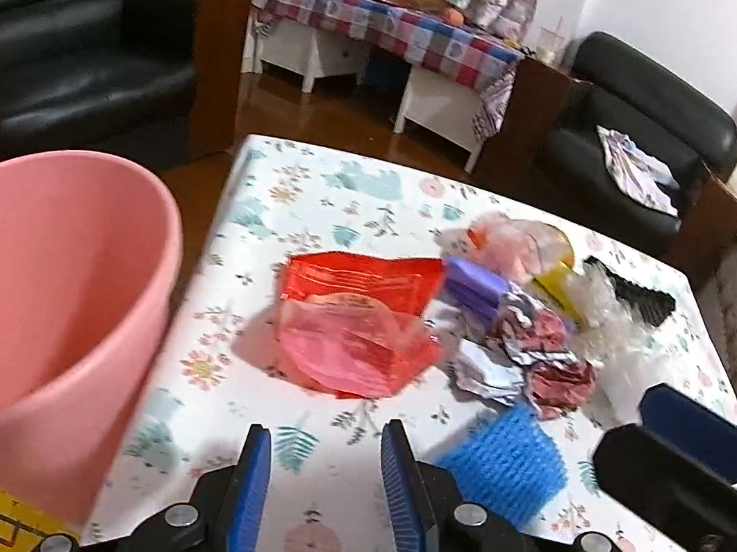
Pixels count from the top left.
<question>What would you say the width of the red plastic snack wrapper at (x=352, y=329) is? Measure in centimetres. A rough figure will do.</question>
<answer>about 7 cm</answer>
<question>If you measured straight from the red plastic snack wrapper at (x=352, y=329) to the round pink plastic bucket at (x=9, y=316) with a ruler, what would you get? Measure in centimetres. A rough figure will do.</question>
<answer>about 29 cm</answer>
